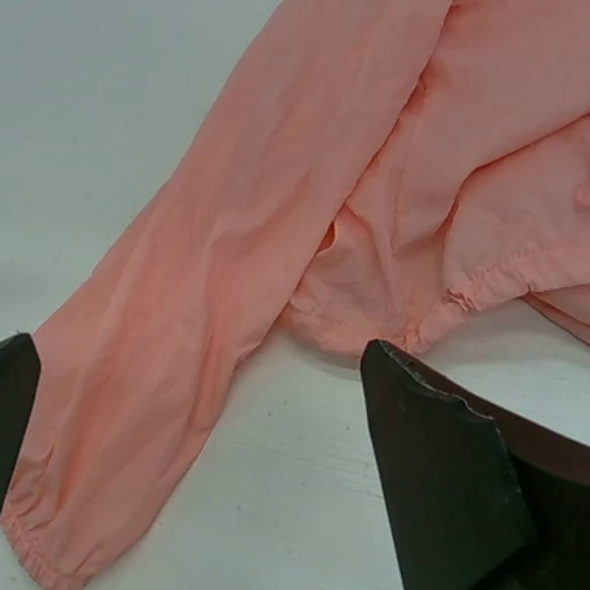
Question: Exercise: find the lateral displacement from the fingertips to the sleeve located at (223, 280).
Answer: Right 6 mm

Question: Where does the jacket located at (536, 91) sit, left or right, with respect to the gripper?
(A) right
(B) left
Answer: A

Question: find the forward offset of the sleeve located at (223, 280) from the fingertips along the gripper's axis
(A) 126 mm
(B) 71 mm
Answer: A

